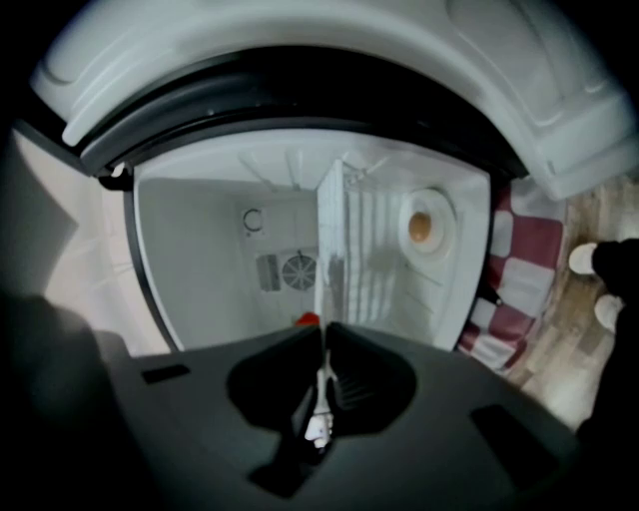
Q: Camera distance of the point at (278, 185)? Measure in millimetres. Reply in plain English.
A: From where the picture was taken, the point at (278, 185) is about 210 millimetres away.
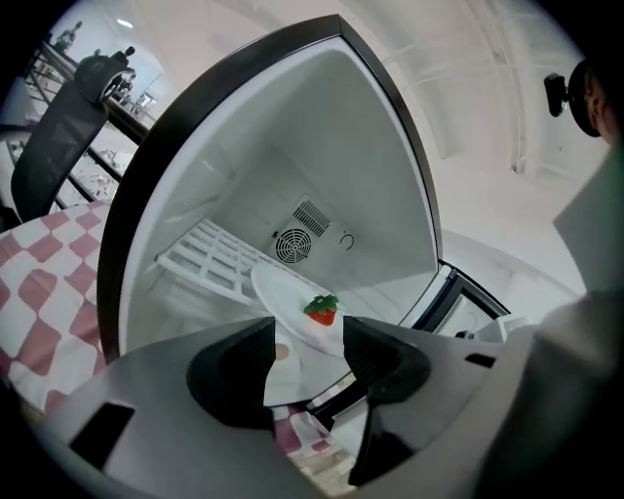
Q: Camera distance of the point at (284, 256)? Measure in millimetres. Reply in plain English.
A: From where the picture was taken, the point at (284, 256) is about 310 millimetres away.
